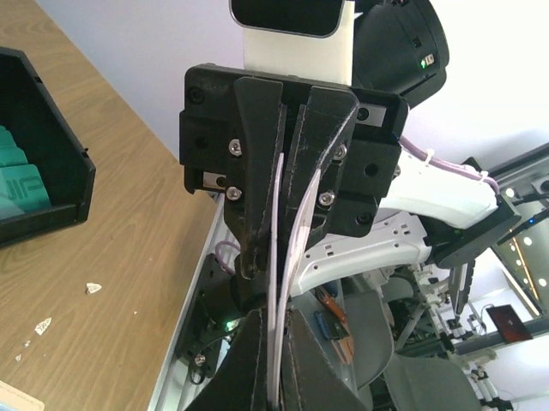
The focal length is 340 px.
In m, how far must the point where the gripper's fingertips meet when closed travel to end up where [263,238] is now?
0.027

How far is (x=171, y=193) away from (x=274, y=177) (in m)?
0.520

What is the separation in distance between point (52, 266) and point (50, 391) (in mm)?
119

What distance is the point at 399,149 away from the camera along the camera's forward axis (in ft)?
0.508

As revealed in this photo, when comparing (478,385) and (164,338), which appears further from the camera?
(478,385)

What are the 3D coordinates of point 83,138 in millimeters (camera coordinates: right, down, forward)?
(-265, -99, 467)

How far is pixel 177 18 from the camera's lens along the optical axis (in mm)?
558

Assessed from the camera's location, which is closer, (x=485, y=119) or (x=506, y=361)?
(x=485, y=119)

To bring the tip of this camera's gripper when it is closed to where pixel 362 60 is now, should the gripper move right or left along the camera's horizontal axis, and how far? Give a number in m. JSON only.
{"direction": "right", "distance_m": 0.056}

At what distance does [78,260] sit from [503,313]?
147.21 inches

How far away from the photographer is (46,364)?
0.987ft

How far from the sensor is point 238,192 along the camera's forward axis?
0.144 m

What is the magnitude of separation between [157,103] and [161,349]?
0.445 meters

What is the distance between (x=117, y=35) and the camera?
1.888ft

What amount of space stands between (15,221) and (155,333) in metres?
0.209

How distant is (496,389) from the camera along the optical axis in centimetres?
320.2

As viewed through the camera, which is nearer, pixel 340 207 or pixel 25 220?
pixel 340 207

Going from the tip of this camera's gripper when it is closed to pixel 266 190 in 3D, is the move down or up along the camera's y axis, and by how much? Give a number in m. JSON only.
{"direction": "up", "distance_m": 0.040}

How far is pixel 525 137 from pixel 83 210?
761mm

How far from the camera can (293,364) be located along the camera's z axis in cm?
6.3

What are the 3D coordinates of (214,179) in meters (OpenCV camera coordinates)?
(-0.030, -0.015, 0.171)

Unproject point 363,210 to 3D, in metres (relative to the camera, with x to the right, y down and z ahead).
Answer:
(0.043, 0.001, 0.162)

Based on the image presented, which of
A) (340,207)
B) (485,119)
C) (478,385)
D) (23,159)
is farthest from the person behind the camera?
(478,385)

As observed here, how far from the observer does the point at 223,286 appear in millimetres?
492

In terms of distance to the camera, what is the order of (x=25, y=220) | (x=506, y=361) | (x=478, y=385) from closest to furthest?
(x=25, y=220) → (x=478, y=385) → (x=506, y=361)

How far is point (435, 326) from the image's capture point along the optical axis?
3.572 m

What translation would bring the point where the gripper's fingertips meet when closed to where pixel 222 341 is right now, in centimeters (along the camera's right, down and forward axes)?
(-7.7, 16.6, 41.1)
